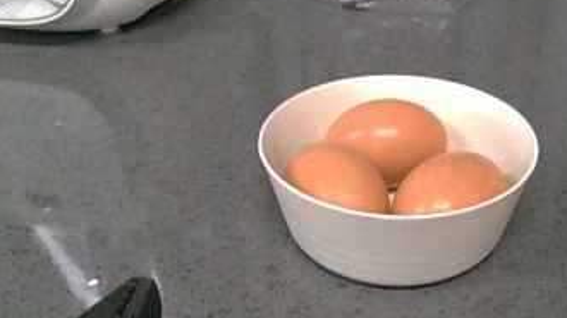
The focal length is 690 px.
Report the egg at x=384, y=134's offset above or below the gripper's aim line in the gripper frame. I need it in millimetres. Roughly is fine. down 77 millimeters
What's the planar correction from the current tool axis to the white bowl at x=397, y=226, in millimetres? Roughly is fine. right 1 millimeter / down 77 millimeters
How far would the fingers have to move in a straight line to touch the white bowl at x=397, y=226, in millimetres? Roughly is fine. 144 millimeters
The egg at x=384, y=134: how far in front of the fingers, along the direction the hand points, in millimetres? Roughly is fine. 190 millimeters
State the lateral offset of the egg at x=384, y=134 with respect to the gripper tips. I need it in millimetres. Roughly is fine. left 3 millimeters
